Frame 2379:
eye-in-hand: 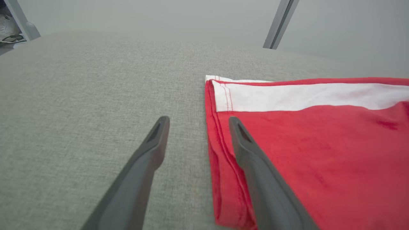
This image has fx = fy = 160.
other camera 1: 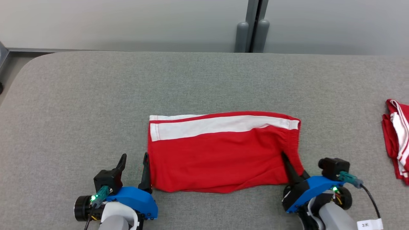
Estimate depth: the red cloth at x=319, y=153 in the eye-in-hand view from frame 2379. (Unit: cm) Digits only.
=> 14.0
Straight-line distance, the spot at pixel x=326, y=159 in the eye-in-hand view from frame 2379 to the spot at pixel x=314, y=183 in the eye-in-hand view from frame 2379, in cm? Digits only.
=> 2.9
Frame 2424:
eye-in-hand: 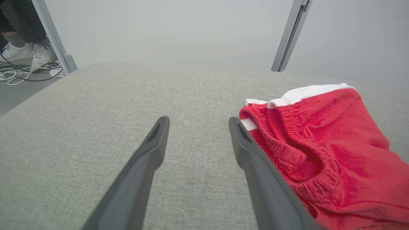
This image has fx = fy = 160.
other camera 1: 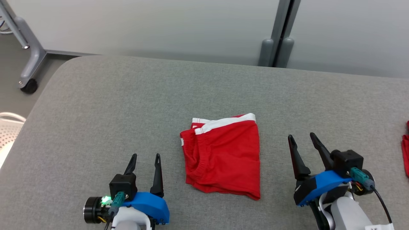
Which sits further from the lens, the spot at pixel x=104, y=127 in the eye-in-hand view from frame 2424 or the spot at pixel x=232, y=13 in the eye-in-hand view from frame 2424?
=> spot at pixel x=232, y=13 in the eye-in-hand view from frame 2424
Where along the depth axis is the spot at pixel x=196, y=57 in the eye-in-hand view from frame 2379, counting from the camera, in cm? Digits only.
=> 26.7
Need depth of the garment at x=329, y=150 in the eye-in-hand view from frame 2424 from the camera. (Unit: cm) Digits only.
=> 14.7
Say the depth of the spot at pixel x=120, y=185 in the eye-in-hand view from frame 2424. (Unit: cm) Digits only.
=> 6.0
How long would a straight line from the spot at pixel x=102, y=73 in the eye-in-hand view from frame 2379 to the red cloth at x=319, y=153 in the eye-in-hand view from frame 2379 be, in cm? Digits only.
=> 26.5
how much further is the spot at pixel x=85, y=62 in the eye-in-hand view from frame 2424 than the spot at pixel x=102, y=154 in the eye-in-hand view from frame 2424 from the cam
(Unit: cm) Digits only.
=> 62.0
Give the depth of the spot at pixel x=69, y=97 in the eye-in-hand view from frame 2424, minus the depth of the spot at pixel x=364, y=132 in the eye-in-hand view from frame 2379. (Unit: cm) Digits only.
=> 12.2
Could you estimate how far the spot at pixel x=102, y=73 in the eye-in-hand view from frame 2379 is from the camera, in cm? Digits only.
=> 20.9
